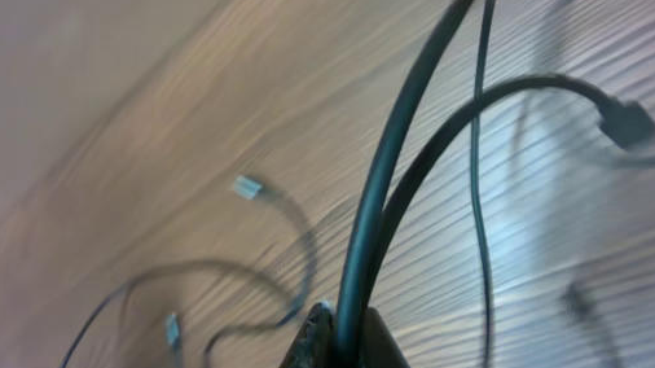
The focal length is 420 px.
- the spot at pixel 427,283 depth (from camera): 34.4 centimeters
- range to the spot at pixel 440,20: 33.0 centimeters
- closer to viewer the spot at pixel 356,62 vs the spot at pixel 315,345: the spot at pixel 315,345
- the spot at pixel 640,57 camera range: 26.5 centimeters
